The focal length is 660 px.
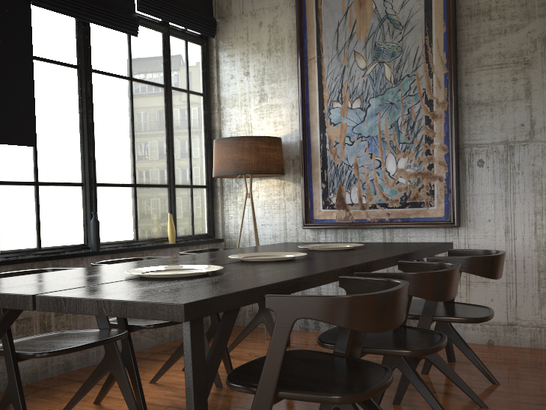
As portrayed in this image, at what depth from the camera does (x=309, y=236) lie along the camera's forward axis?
23.2 feet

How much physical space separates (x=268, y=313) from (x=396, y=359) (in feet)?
6.36

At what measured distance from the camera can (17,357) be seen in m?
3.59

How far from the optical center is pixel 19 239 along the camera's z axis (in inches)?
209

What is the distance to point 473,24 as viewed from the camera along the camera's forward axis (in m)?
6.21

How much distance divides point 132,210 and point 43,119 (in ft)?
4.28

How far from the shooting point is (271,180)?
7304 mm

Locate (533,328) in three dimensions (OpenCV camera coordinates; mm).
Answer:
(2356, 1119, 5954)

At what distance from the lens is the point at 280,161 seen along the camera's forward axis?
6.82 meters

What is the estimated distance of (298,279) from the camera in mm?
3192

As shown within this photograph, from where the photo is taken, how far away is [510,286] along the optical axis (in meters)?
6.05

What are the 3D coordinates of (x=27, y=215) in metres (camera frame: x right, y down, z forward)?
(-2.00, 0.09, 5.39)

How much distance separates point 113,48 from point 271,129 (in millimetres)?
1900

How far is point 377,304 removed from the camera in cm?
264

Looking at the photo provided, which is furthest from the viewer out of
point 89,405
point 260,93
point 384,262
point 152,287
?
point 260,93

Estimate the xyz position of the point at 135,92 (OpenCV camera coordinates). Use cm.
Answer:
(-135, -111, 657)

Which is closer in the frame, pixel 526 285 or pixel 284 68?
pixel 526 285

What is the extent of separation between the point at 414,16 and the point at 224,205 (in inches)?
114

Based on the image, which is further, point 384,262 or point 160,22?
point 160,22

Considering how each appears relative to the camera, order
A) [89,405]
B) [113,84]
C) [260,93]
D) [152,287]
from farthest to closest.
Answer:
1. [260,93]
2. [113,84]
3. [89,405]
4. [152,287]

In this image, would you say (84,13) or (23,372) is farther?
(84,13)

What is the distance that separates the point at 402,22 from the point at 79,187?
343 centimetres

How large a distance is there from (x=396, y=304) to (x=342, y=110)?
4271 mm
